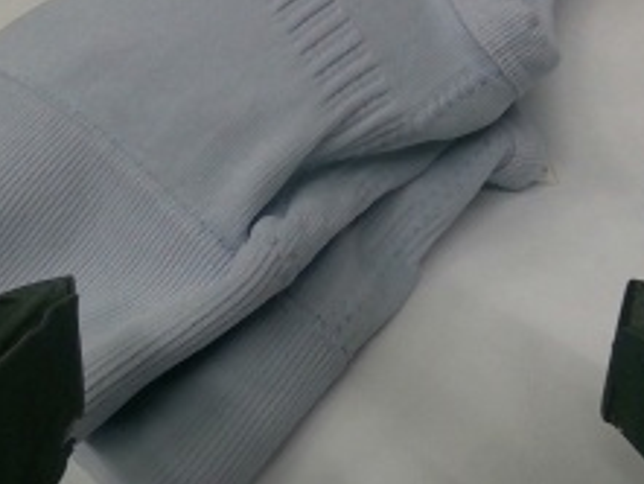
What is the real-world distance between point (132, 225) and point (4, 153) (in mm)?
36

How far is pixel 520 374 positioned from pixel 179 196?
8.7cm

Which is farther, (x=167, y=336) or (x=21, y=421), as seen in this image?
(x=167, y=336)

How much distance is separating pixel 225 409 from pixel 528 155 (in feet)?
0.35

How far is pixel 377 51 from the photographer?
15.2cm

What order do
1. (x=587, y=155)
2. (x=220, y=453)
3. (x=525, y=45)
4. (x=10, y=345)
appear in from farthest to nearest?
(x=587, y=155) > (x=525, y=45) > (x=220, y=453) > (x=10, y=345)

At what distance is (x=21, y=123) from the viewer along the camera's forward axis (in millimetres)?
148

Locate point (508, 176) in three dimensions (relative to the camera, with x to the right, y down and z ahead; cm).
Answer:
(5.0, -1.8, 17.7)

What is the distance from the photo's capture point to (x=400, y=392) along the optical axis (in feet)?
0.47

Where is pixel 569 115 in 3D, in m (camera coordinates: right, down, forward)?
(0.077, -0.039, 0.205)

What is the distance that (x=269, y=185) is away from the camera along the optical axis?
142 mm

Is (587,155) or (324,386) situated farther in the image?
(587,155)

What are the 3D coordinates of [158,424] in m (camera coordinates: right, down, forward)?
(-0.034, 0.038, 0.129)

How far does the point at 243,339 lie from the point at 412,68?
7.4 cm

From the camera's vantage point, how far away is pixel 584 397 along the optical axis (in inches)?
5.46

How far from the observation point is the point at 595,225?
0.17 m

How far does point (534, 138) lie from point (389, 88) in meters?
0.05

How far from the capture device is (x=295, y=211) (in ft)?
0.47

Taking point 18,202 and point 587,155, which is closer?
point 18,202

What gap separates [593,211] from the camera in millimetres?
176

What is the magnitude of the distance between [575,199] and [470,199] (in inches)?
1.10

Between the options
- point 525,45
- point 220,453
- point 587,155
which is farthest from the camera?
point 587,155

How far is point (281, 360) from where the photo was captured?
0.14 metres
